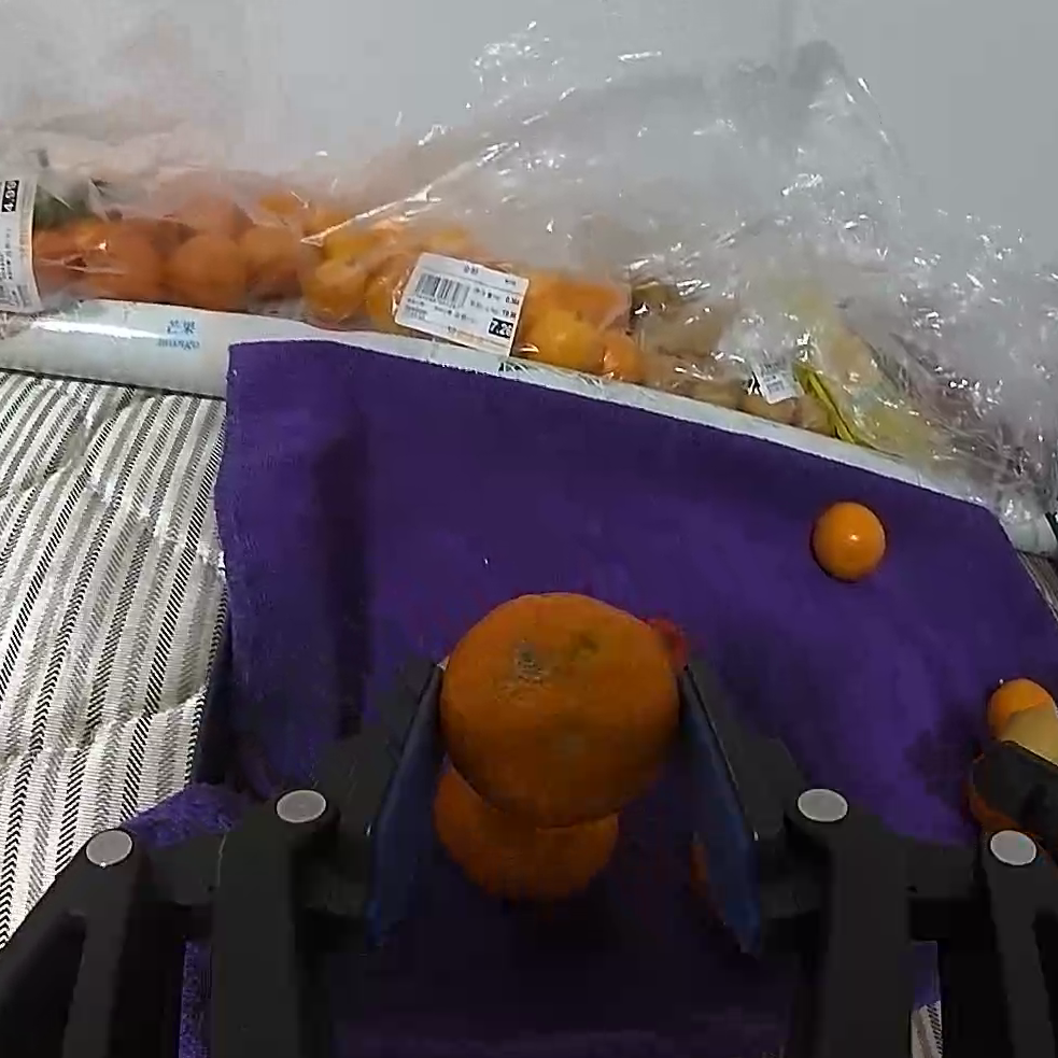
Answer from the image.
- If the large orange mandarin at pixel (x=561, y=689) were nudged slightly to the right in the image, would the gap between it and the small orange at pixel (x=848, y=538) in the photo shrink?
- yes
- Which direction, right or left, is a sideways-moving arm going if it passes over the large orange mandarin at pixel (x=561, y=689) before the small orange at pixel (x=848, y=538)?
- right
